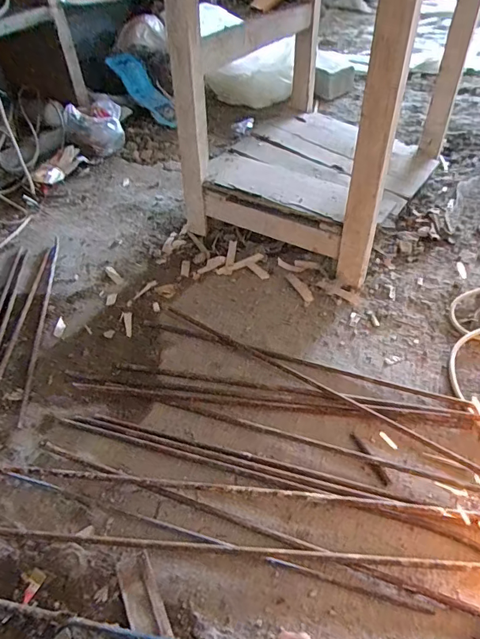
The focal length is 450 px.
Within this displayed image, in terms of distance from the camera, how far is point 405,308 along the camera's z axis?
907 millimetres

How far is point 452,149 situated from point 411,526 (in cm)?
124.2

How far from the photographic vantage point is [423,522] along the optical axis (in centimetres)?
60.0

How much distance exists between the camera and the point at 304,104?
1345mm

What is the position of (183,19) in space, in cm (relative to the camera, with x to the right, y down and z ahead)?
(-10.2, -54.0, 81.5)

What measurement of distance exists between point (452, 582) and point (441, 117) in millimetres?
1074

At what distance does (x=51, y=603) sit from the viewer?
563 mm

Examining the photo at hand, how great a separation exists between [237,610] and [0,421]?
0.491 m

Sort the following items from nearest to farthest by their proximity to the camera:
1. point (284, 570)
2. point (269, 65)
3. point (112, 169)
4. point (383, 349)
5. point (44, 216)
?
point (284, 570), point (383, 349), point (44, 216), point (112, 169), point (269, 65)

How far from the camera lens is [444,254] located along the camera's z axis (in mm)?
1021

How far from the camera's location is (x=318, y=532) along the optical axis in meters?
0.607

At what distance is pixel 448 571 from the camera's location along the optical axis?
0.562 meters

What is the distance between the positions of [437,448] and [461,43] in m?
0.948

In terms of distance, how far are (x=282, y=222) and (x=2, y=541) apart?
2.489 ft

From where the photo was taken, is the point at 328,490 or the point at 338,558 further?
the point at 328,490

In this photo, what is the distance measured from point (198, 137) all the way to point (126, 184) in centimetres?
43.9

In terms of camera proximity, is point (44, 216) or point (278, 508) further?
point (44, 216)

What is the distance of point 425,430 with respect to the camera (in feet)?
2.314

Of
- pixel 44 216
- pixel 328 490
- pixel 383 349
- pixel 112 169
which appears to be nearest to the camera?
pixel 328 490

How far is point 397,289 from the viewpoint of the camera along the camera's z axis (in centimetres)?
94.6

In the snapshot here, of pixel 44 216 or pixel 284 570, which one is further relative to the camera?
pixel 44 216

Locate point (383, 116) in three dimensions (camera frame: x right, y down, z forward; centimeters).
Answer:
(22.9, -32.4, 72.5)

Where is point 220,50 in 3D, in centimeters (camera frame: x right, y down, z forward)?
(-4.2, -56.9, 95.9)
